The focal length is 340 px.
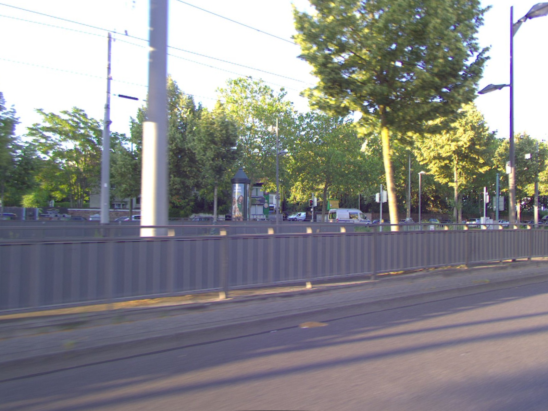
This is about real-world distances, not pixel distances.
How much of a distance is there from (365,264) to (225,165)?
12.0 m

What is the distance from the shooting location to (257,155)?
33357 millimetres

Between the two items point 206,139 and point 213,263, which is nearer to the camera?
point 213,263

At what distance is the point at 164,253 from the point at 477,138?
90.5ft

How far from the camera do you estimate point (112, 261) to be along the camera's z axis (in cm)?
394

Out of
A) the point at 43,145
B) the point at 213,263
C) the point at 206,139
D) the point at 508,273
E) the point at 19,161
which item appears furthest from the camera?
the point at 43,145

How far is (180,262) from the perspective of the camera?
432cm

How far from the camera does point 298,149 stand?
124 ft

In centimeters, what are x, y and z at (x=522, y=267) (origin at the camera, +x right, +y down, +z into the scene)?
(606, 145, 819)

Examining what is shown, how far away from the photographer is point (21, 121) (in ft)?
42.9

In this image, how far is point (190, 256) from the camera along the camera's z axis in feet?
14.4

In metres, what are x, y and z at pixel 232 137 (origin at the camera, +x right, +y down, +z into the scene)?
(-2.06, -3.21, 16.74)

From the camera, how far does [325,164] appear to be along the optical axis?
35292 millimetres

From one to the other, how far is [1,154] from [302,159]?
3471 cm

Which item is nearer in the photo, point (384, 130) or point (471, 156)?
point (384, 130)

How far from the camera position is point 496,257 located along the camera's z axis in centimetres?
816

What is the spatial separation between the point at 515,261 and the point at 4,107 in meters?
17.6

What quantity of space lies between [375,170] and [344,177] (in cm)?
464

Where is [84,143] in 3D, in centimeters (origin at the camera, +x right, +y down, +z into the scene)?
(-2146, -675, 3829)

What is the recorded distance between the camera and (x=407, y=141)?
8.52m

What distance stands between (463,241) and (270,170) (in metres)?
30.1

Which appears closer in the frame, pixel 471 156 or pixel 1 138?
pixel 1 138

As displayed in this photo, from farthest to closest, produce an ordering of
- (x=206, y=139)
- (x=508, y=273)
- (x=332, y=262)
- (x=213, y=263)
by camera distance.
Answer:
(x=206, y=139) > (x=508, y=273) > (x=332, y=262) > (x=213, y=263)
